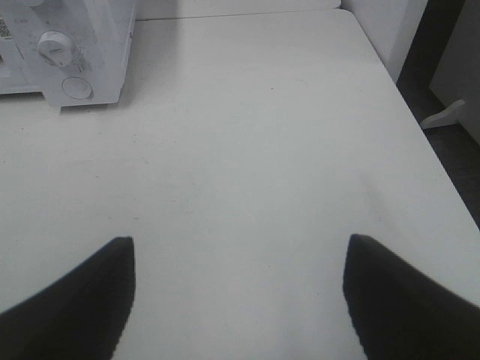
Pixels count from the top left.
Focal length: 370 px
**Question:** Find the offset of the microwave at 91,45 from the fingertip point, expressed in the gripper frame. (in mm) Positive means right and down and forward.
**Answer:** [-167, -46, 368]

